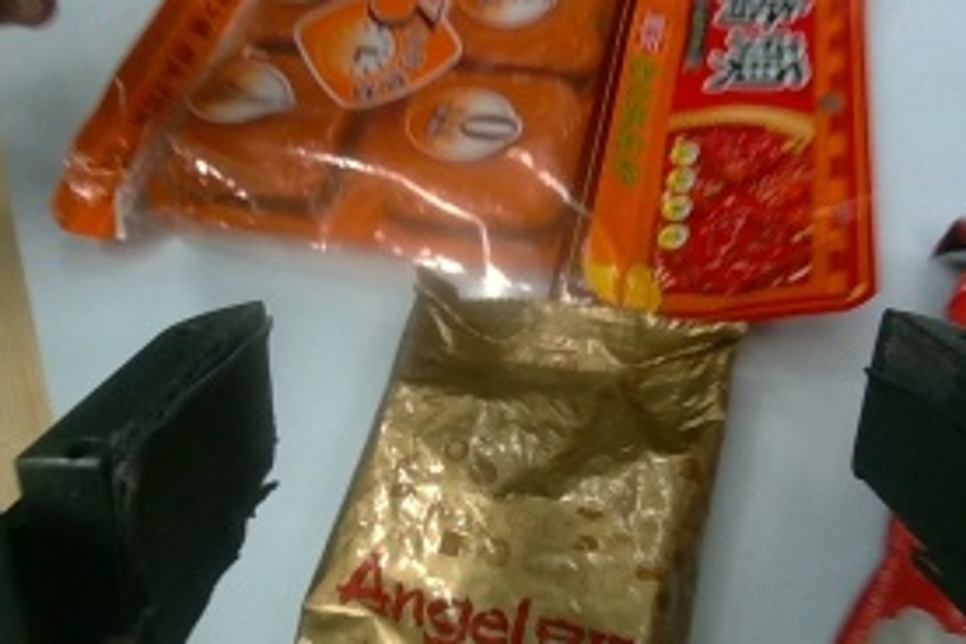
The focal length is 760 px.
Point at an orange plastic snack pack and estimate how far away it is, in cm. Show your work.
Position in the image: (722, 236)
Opposite edges: (601, 116), (867, 108)
Span in pixels = √((867 − 601)² + (116 − 108)²) = 266 px
Real span ≈ 8.4 cm
Depth = focal length × real span / span in pixels = 760 × 8.4 / 266 = 24.0 cm
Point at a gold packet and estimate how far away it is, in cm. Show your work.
Position in the image: (498, 603)
Opposite edges: (348, 497), (696, 561)
Span in pixels = √((696 − 348)² + (561 − 497)²) = 354 px
Real span ≈ 8.0 cm
Depth = focal length × real span / span in pixels = 760 × 8.0 / 354 = 17.2 cm
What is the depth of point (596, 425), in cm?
18.7
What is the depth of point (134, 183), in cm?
24.8
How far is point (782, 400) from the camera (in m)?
0.210
